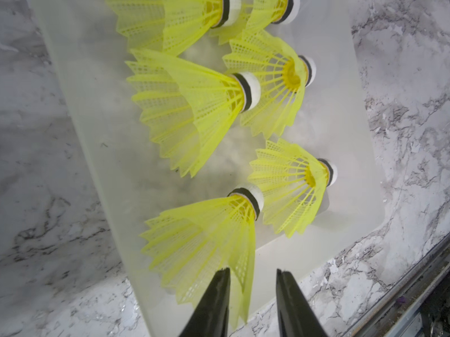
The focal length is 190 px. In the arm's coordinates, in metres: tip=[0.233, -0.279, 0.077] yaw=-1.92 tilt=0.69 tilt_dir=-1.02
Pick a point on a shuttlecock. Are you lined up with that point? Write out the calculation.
Shuttlecock: at (292, 177)
Going straight down, the gripper lands at: (216, 243)
Error right in the picture: about 0.051 m
Error up in the picture: about 0.048 m
Picture right, in the arm's axes = (cos(yaw), sin(yaw)) = (cos(-1.92), sin(-1.92)) = (-0.342, -0.940)
Picture up, in the arm's axes = (-sin(yaw), cos(yaw)) = (0.940, -0.342)
Move = error right * picture right + error up * picture up = 0.051 * (-0.342, -0.940) + 0.048 * (0.940, -0.342) = (0.028, -0.064) m
Goal = tip + move = (0.233, -0.279) + (0.028, -0.064) = (0.261, -0.343) m
Distance to move = sqrt(0.028^2 + (-0.064)^2) = 0.070 m
Lined up (within 0.02 m)? 0.070 >= 0.02, so no
